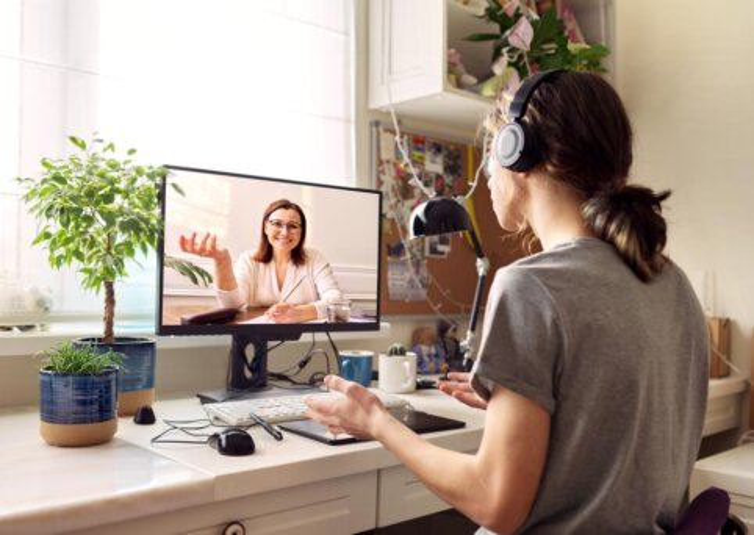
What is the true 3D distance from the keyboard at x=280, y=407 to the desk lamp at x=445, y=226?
0.70m.
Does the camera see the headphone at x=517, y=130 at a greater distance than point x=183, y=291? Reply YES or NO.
NO.
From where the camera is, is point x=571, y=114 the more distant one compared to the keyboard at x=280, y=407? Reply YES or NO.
NO.
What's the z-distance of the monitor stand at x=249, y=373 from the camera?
2.72m.
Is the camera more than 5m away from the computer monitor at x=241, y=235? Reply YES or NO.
NO.
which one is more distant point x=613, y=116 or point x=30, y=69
Point x=30, y=69.
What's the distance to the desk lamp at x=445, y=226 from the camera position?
2.83m.
